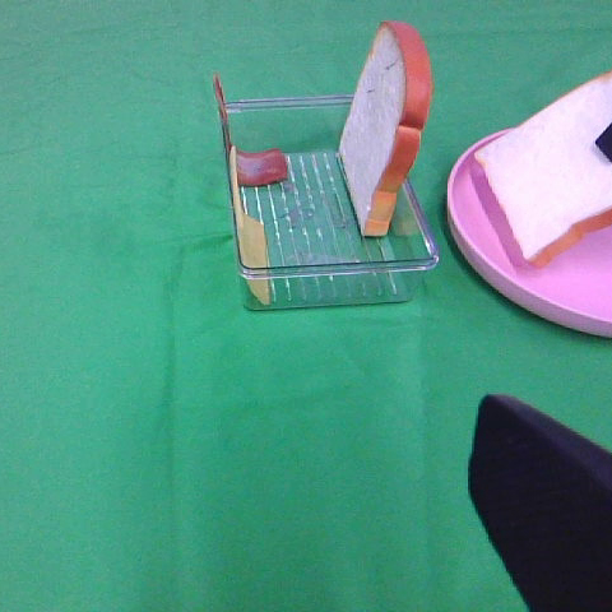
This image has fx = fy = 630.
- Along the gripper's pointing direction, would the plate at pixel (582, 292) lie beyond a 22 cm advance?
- yes
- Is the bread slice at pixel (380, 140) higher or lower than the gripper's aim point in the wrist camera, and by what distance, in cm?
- up: 0.5 cm
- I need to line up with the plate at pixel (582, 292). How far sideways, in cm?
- right: 25.8 cm
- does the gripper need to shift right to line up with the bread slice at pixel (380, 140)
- yes
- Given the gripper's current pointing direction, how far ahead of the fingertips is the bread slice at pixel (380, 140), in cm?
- 34.7 cm
